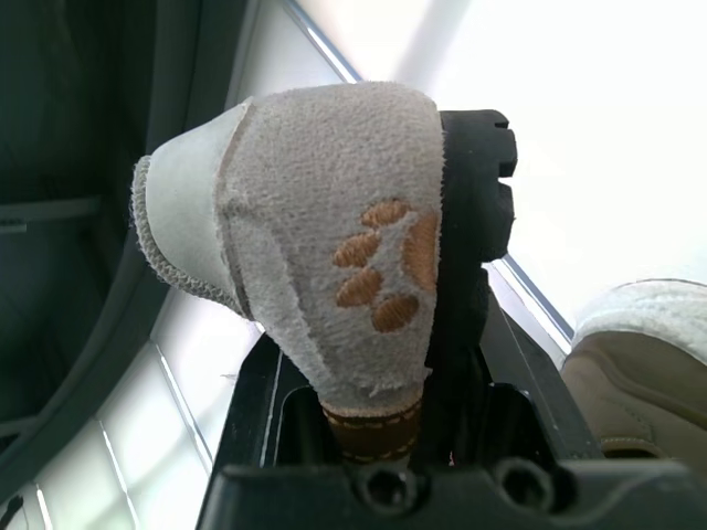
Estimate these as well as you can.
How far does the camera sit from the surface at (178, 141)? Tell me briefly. In this image, the depth of the surface at (178, 141) is roughly 76 mm.
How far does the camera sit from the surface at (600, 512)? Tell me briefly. In this image, the depth of the surface at (600, 512) is roughly 45 mm.
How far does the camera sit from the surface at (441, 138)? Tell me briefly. In this image, the depth of the surface at (441, 138) is roughly 61 mm.
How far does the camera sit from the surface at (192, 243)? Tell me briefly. In this image, the depth of the surface at (192, 243) is roughly 77 mm.
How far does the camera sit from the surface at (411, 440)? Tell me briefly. In this image, the depth of the surface at (411, 440) is roughly 65 mm.
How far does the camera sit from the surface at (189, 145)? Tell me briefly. In this image, the depth of the surface at (189, 145) is roughly 71 mm.
